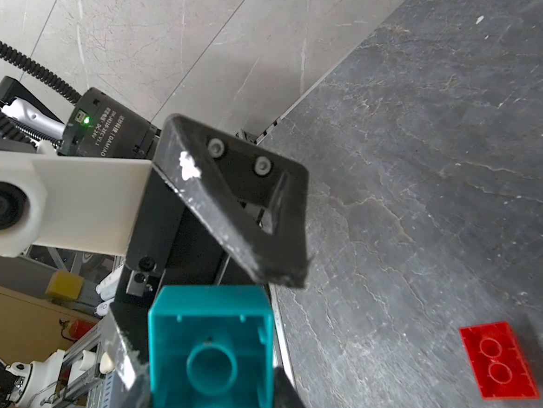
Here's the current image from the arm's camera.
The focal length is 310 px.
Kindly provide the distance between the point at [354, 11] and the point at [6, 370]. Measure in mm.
1124 mm
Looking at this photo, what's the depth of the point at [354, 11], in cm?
62.1 cm
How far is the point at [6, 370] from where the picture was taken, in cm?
70.8 cm
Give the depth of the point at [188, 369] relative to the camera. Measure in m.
0.072 m
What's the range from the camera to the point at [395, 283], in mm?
359 mm
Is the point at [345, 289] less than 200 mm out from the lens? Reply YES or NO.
NO
